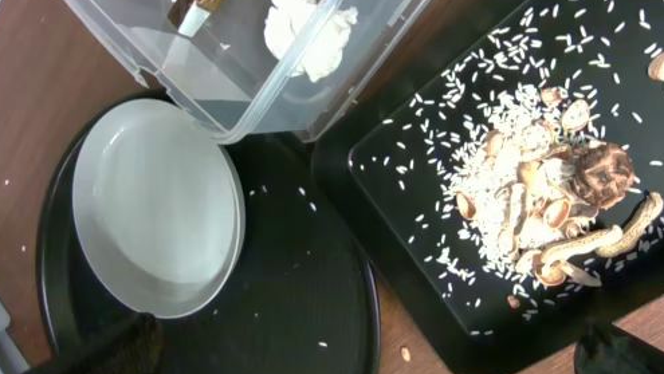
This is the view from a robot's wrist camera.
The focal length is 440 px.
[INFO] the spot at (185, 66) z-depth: 30.1 cm
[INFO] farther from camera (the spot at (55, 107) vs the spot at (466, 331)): the spot at (55, 107)
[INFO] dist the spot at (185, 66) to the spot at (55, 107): 23.9 cm
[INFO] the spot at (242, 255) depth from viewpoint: 36.8 cm
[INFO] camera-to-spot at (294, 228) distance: 34.3 cm
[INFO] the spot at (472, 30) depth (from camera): 27.1 cm
